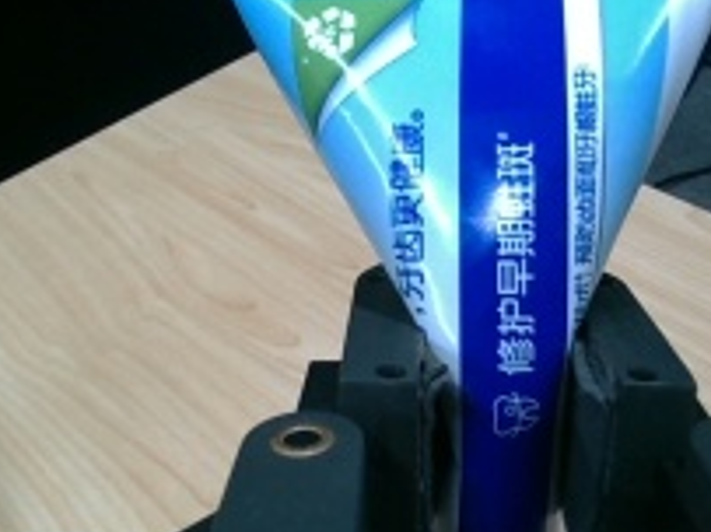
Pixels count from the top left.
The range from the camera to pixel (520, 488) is 8.9 centimetres.
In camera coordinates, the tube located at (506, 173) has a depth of 8.4 centimetres.
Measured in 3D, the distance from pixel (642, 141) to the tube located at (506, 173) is 1.6 centimetres.
